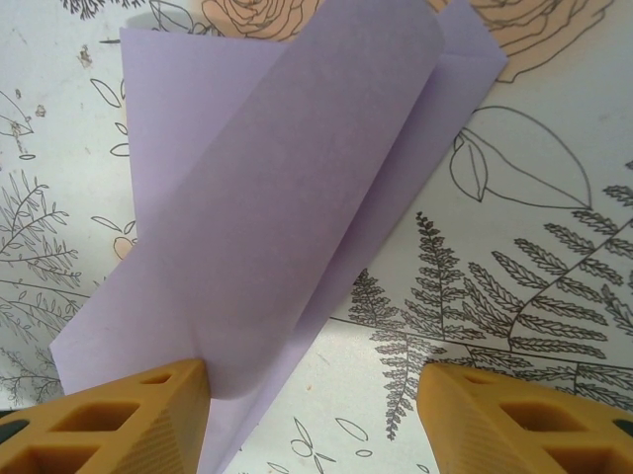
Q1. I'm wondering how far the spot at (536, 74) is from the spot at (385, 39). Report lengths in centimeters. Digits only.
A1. 2.5

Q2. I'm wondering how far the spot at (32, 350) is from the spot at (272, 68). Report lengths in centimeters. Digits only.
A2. 16.2

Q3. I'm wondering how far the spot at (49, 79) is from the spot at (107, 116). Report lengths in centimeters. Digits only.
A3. 2.1

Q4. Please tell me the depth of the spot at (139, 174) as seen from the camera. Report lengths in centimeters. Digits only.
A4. 10.3

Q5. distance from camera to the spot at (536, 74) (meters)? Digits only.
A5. 0.063

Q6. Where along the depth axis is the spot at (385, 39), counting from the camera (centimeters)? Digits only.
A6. 6.5

